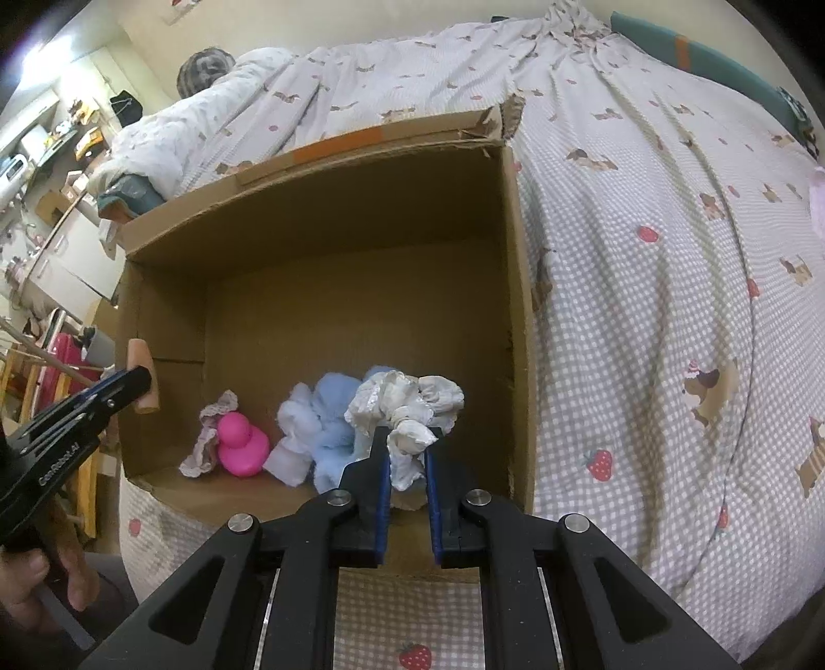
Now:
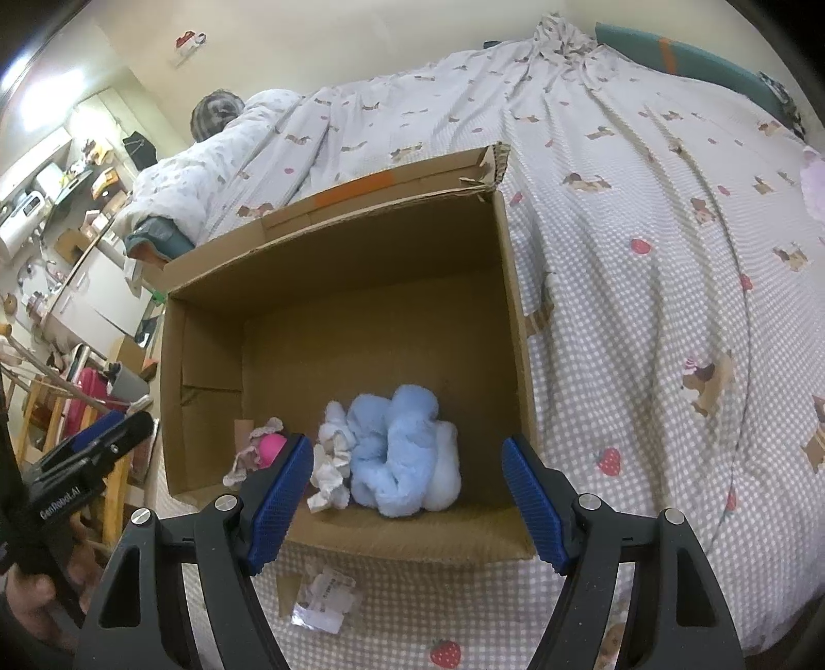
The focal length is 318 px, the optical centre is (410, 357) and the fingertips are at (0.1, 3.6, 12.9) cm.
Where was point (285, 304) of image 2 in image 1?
[253, 267]
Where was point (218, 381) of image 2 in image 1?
[176, 351]
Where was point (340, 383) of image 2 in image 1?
[307, 358]
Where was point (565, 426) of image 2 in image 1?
[556, 423]
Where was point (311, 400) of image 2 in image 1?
[274, 376]
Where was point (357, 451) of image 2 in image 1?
[321, 438]
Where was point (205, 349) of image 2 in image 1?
[163, 316]
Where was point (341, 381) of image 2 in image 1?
[308, 356]
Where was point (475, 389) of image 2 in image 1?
[459, 374]
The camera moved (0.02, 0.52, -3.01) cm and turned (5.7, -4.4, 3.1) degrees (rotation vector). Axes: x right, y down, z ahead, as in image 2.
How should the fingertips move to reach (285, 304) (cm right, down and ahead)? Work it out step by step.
Match in image 1: (253, 267)
Lens distortion: too large to triangulate
Depth by eye ~ 29.1 cm
Right of the camera ~ -12.1 cm
Down from the camera ~ -5.1 cm
Offset = (right, down, depth) - fingertips = (-12.1, -5.1, 29.1) - (0.1, 3.6, 12.9) = (-12.2, -8.7, 16.2) cm
Between the fingers? no
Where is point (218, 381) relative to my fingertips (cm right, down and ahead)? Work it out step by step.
Match in image 1: (176, 351)
Lens distortion: too large to triangulate
Depth by eye ~ 28.0 cm
Right of the camera ~ -19.4 cm
Down from the camera ~ 2.5 cm
Offset = (right, down, depth) - fingertips = (-19.4, 2.5, 28.0) - (0.1, 3.6, 12.9) = (-19.5, -1.1, 15.1) cm
Between the fingers? no
